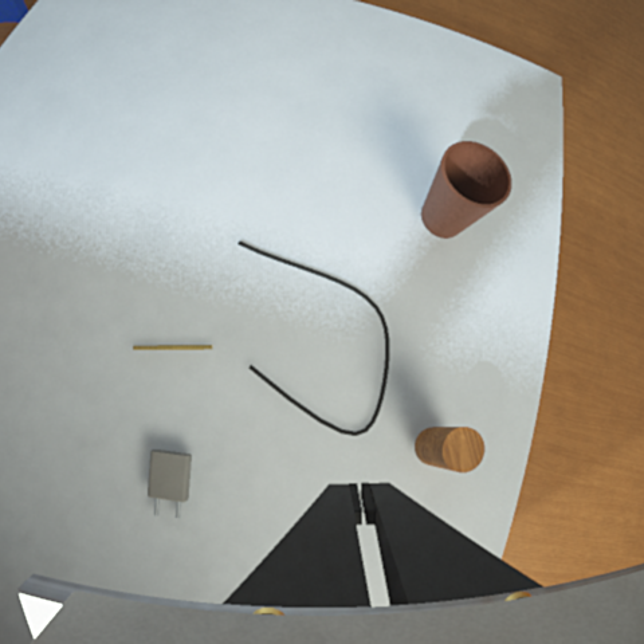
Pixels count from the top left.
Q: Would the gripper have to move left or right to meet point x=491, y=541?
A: right
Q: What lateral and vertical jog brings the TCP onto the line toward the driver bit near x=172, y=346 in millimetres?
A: left 140 millimetres, then up 10 millimetres
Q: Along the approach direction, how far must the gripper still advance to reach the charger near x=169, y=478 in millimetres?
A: approx. 227 millimetres
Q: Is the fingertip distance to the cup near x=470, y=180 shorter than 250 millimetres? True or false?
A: false
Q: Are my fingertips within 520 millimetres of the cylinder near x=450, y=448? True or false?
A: true
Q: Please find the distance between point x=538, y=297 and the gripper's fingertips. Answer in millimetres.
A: approx. 389 millimetres
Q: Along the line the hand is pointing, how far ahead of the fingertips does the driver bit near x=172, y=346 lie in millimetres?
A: approx. 268 millimetres
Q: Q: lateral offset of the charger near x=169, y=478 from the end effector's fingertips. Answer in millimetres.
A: left 135 millimetres
